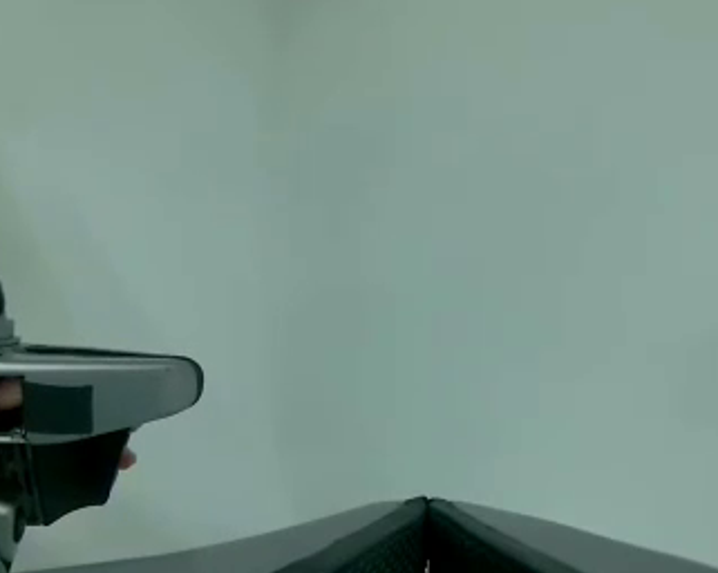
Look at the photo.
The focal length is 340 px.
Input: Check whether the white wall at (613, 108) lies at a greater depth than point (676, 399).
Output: yes
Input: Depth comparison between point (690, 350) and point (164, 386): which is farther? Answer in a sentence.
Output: I think point (690, 350).
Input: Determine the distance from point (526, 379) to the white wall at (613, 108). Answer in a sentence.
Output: My estimate is 47.2 centimetres.
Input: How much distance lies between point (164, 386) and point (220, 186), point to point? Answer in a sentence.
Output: It comes to 66.3 centimetres.
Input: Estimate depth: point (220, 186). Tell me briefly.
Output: About 70.8 centimetres.
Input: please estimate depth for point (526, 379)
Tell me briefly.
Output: Roughly 49.2 centimetres.
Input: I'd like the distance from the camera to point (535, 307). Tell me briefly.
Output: Roughly 48.9 centimetres.
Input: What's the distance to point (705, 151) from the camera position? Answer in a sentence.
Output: The camera is 34.1 centimetres from point (705, 151).
